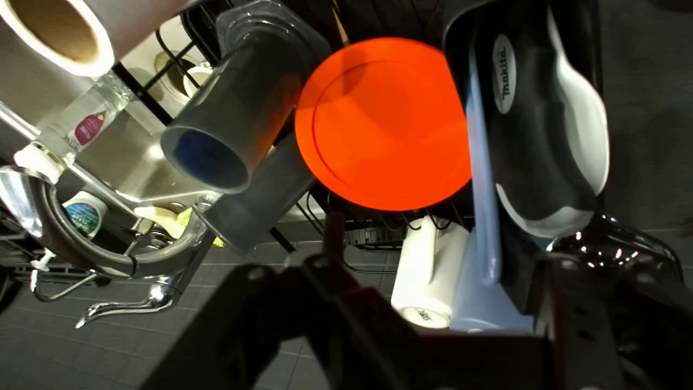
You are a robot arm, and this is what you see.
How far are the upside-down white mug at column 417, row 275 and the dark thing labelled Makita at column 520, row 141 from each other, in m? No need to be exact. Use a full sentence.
The dark thing labelled Makita at column 520, row 141 lies at a distance from the upside-down white mug at column 417, row 275 of about 0.27 metres.
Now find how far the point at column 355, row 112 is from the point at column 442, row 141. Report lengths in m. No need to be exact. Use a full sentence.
From the point at column 442, row 141 to the point at column 355, row 112 it is 0.08 metres.
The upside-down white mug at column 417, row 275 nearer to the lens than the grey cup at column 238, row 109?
nope
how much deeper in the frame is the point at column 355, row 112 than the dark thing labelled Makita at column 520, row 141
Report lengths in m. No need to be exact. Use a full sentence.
Depth-wise, the point at column 355, row 112 exceeds the dark thing labelled Makita at column 520, row 141 by 0.16 metres.
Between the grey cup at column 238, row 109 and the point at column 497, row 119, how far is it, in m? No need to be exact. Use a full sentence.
Going straight from the point at column 497, row 119 to the grey cup at column 238, row 109 covers 0.16 metres.
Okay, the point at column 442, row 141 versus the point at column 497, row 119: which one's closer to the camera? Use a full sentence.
Between the point at column 442, row 141 and the point at column 497, row 119, the lens is nearest to the point at column 497, row 119.
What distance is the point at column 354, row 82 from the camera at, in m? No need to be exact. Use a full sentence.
From where the picture was taken, the point at column 354, row 82 is about 0.32 metres away.
